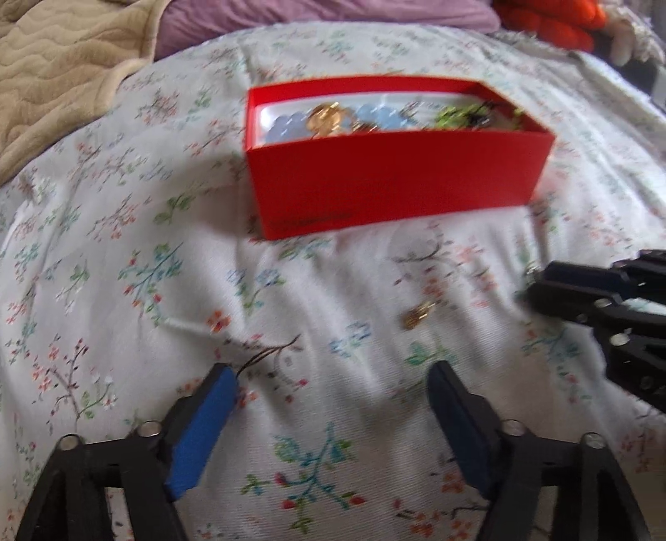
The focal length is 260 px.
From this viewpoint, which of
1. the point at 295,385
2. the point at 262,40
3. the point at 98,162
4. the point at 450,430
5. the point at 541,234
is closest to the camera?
the point at 450,430

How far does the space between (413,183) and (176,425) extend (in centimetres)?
15.3

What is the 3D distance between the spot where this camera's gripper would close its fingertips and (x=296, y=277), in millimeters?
41

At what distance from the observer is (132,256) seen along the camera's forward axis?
150 millimetres

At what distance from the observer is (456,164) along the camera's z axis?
0.144 metres

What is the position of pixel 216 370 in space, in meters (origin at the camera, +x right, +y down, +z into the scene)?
(-0.044, 0.035, 0.100)

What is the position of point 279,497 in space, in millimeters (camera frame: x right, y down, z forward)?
(-20, 82, 85)

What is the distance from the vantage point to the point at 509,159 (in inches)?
5.71

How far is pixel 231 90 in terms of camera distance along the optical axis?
263 millimetres

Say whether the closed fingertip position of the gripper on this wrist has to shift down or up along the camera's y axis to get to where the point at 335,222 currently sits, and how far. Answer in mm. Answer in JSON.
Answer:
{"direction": "up", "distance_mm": 65}

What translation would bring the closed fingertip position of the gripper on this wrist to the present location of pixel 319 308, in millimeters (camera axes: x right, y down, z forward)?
(-6, -20, 4)

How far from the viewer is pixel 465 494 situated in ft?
0.271

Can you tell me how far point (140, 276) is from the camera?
0.142m

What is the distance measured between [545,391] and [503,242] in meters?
0.089

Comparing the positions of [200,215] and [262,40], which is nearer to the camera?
[200,215]

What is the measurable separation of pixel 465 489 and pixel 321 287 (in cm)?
11.2

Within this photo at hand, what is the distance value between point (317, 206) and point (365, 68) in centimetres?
24.4

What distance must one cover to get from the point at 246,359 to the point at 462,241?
128 mm

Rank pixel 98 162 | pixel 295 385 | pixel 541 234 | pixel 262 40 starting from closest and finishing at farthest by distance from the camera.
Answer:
pixel 295 385 < pixel 541 234 < pixel 98 162 < pixel 262 40

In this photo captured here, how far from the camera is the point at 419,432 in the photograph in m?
0.100

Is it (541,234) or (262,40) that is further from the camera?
(262,40)

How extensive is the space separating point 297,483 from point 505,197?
197mm

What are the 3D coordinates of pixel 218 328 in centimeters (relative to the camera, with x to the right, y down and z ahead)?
(-5.3, 2.4, 12.7)

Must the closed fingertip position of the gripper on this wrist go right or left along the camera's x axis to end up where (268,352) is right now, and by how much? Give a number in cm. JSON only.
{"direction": "left", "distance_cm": 2.8}

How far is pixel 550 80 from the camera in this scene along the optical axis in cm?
28.7

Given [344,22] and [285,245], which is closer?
[285,245]

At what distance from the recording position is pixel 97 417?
0.097 metres
